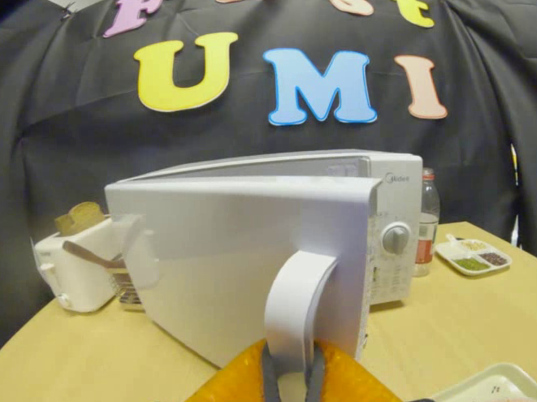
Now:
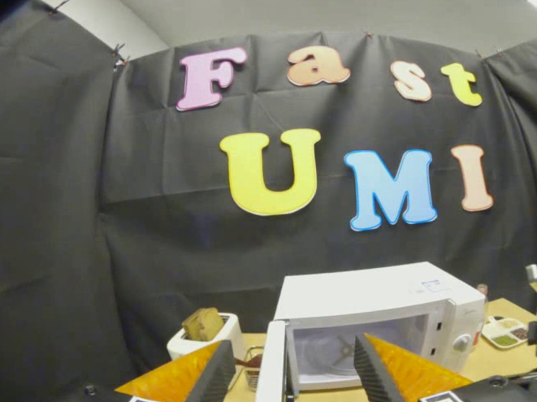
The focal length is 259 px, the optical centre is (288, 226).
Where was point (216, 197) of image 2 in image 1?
[124, 102]
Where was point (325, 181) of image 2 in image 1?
[241, 77]
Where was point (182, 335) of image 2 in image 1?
[56, 235]
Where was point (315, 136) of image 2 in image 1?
[232, 37]
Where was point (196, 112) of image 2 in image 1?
[120, 36]
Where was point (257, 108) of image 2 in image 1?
[178, 23]
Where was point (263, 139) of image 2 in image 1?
[178, 44]
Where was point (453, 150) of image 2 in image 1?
[397, 58]
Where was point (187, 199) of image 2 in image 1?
[97, 108]
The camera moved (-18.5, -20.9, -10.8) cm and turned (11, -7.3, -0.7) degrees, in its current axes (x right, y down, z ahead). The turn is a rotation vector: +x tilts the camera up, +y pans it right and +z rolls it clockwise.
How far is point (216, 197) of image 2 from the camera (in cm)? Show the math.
In image 1: (124, 102)
Lens distortion: too large to triangulate
Depth by eye ≈ 85.5 cm
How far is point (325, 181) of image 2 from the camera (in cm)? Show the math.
In image 1: (241, 77)
Lens distortion: too large to triangulate
Depth by eye ≈ 89.4 cm
